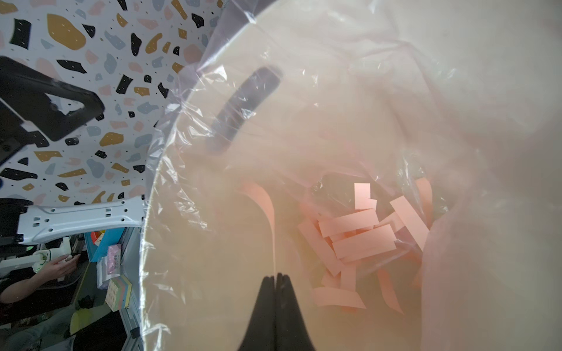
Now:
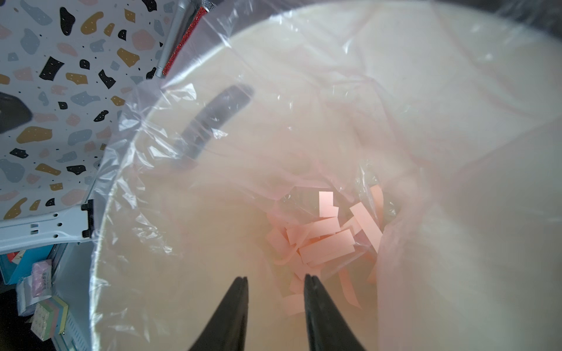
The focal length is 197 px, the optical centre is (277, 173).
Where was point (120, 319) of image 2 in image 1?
[162, 279]
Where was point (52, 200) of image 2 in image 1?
[122, 194]
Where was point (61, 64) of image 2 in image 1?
[131, 80]
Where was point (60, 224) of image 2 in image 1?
[126, 210]
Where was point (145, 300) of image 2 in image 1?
[183, 266]
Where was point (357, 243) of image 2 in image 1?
[399, 241]
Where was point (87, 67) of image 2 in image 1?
[149, 81]
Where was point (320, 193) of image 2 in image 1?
[356, 185]
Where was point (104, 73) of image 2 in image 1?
[161, 85]
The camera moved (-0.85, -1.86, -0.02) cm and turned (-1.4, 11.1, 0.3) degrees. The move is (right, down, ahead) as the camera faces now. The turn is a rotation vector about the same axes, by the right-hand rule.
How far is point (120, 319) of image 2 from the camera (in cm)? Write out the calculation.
Match in image 1: (162, 279)
Lens distortion: small, but non-square pixels can throw off triangulation
Depth by eye ≈ 12.7 cm
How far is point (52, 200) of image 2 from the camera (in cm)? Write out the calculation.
Match in image 1: (122, 194)
Lens distortion: small
Corrected for the turn = (122, 194) rotated by (1.4, -11.1, -0.3) degrees = (49, 194)
Disparity in y = 194 - 200 = -6 px, too small to triangulate
Depth by eye ≈ 57.7 cm
